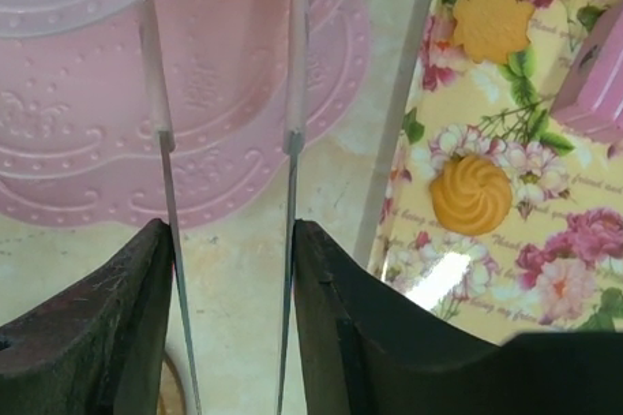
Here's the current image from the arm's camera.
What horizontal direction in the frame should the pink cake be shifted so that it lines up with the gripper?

left

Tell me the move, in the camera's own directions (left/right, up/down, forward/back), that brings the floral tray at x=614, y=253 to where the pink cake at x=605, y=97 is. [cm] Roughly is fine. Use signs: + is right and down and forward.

[-2, -8, -2]

